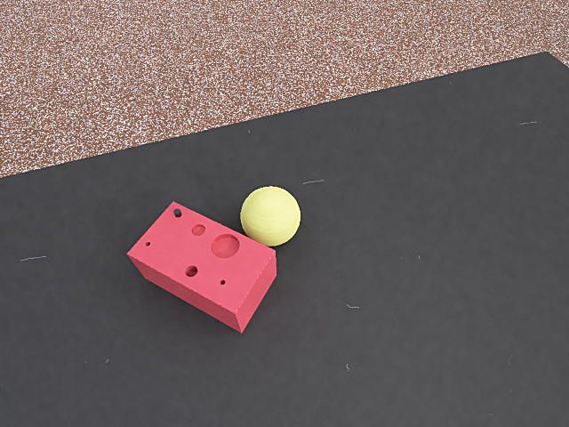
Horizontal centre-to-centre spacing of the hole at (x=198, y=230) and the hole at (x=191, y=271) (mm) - 46 mm
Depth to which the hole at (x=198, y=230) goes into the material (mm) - 4 mm
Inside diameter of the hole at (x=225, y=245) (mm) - 28 mm
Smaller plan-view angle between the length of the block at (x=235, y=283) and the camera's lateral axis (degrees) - 28°
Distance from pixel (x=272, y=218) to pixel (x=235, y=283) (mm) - 78 mm
